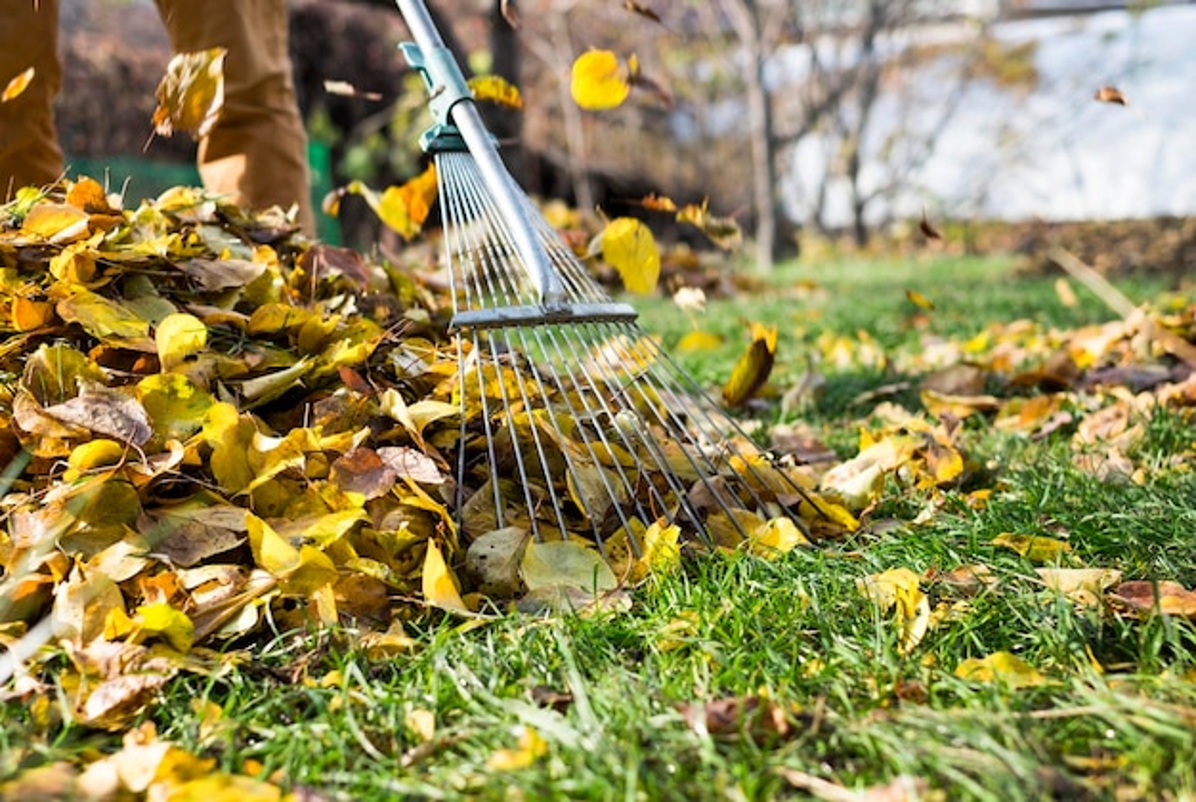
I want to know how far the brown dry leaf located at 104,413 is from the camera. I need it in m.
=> The brown dry leaf located at 104,413 sits about 1.073 m away.
